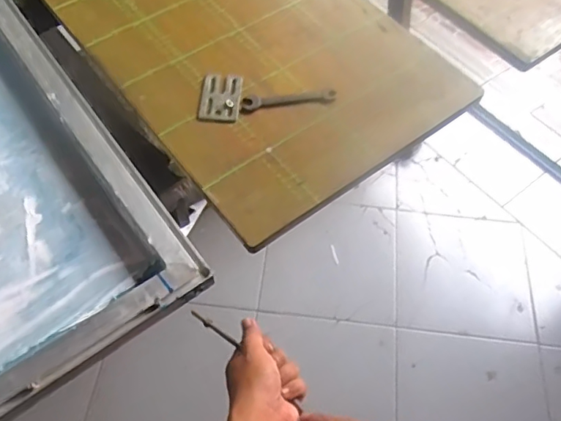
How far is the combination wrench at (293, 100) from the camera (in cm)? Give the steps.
Edges: (240, 104), (335, 97)
True span across the view ≈ 12.7 cm
Span in the image = √((335 − 240)² + (104 − 97)²) = 95 px
Focal length ≈ 520 px
Distance = focal length × true span / span in the image = 520 × 12.7 / 95 = 69.5 cm
